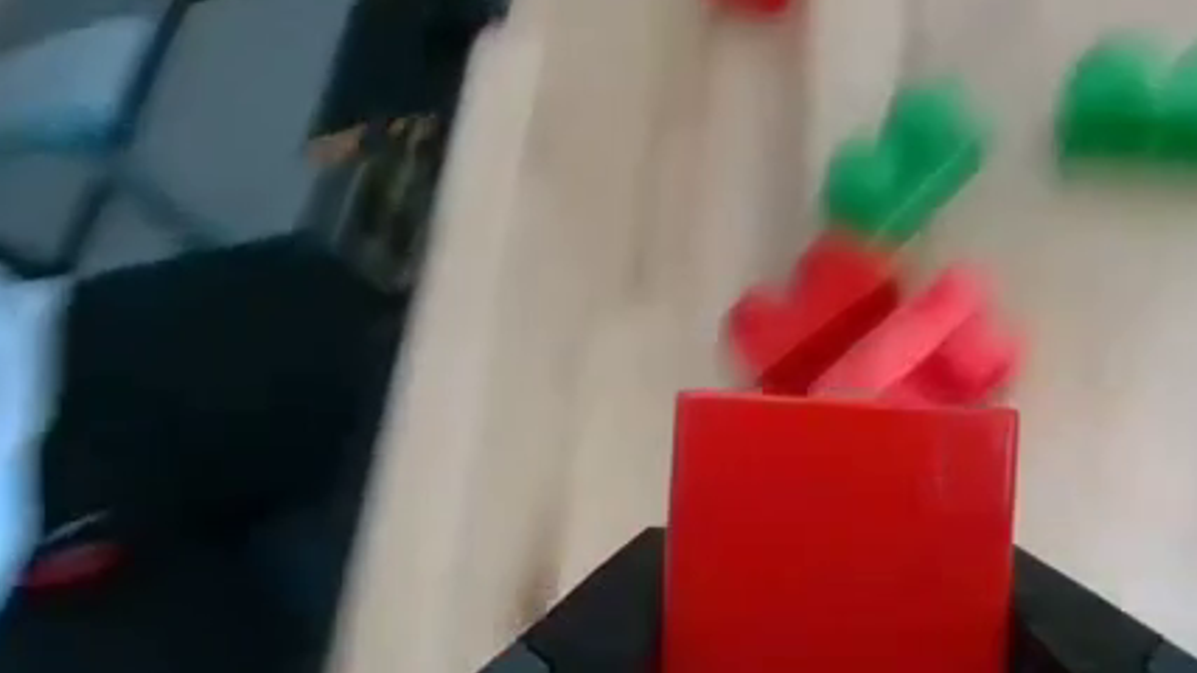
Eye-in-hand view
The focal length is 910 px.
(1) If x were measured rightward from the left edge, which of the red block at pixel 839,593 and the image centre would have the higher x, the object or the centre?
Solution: the object
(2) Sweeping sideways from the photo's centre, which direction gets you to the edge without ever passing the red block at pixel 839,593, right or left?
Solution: left
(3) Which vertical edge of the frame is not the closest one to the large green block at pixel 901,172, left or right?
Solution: left
